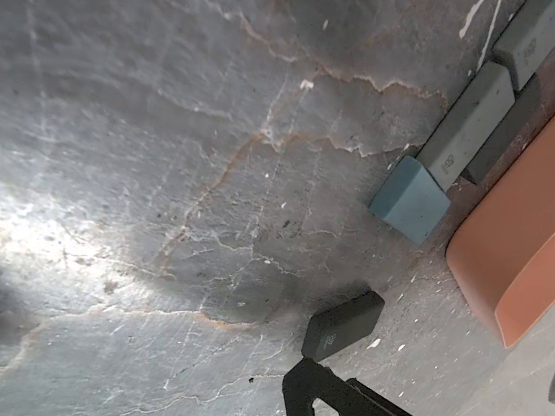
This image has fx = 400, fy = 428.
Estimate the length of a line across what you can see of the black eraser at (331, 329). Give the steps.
Actual size ≈ 5.0 cm
Opposite edges: (301, 346), (384, 301)
Size in pixels = √((384 - 301)² + (346 - 301)²) = 94 px
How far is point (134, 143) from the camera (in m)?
0.091
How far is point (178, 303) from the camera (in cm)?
13.0
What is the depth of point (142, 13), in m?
0.078
